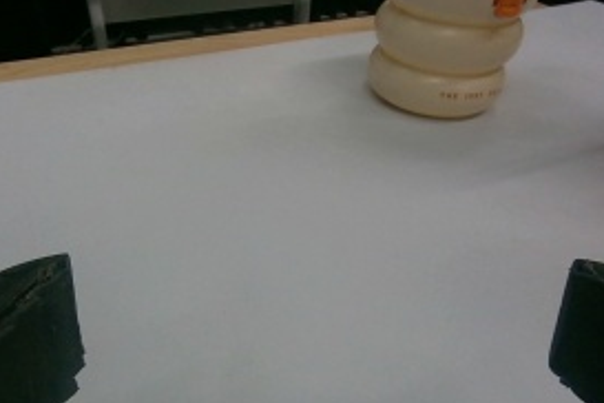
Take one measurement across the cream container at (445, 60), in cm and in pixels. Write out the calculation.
Actual size ≈ 9.6 cm
Edges: (370, 55), (512, 55)
Size in the image = 512 − 370 = 142 px
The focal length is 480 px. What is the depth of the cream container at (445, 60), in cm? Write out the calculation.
Distance = focal length × actual size ÷ size in the image = 480 × 9.6 ÷ 142 = 32.5 cm
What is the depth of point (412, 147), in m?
0.321
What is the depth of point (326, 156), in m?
0.309
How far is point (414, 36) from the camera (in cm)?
31.9
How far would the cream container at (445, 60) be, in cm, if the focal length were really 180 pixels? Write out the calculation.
Distance = focal length × actual size ÷ size in the image = 180 × 9.6 ÷ 142 = 12.2 cm
